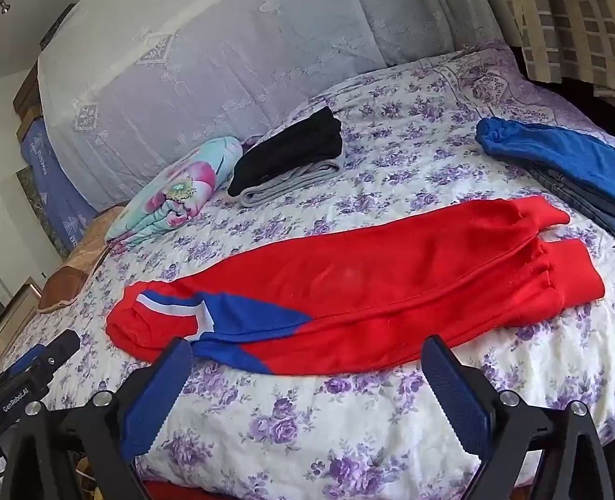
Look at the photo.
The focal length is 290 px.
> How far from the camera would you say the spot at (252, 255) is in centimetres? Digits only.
41.4
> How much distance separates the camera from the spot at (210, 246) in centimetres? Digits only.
54.8
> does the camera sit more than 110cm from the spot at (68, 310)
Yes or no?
no
